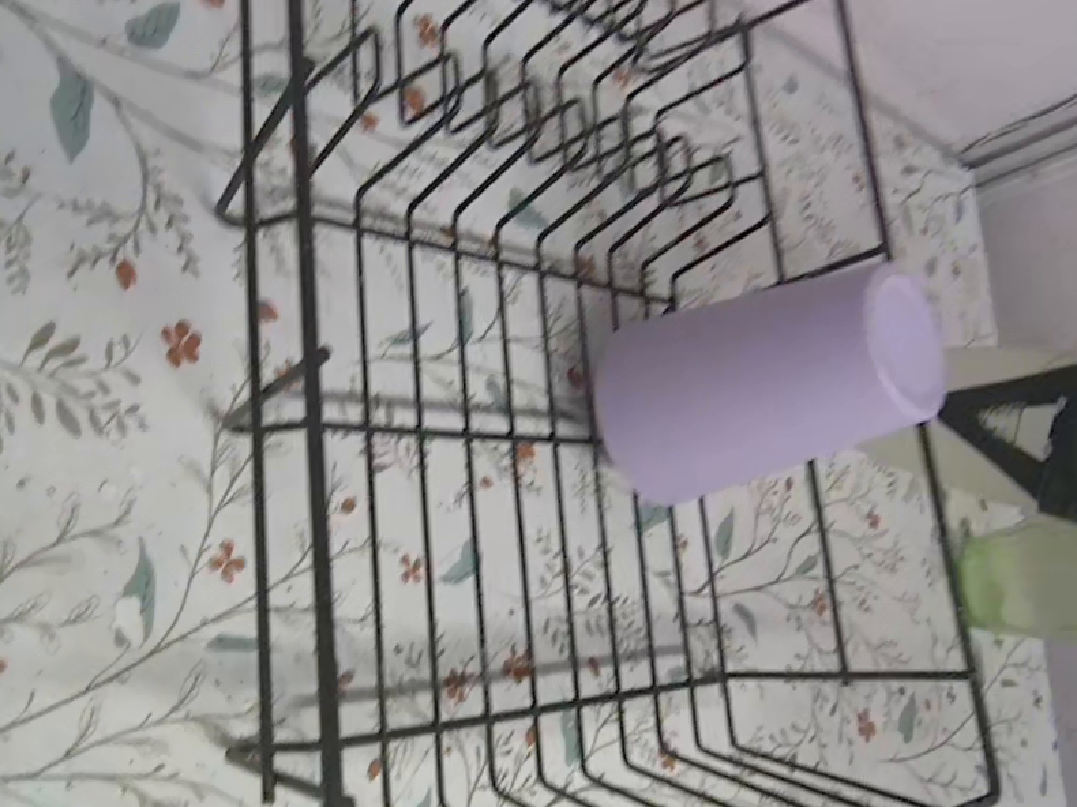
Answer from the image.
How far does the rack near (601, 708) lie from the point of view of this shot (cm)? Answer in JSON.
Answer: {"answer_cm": 43.6}
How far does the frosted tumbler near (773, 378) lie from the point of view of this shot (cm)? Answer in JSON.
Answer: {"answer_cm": 37.2}
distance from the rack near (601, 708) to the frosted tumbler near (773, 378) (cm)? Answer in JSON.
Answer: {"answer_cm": 16.9}
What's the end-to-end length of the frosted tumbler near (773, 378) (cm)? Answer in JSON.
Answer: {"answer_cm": 14.6}
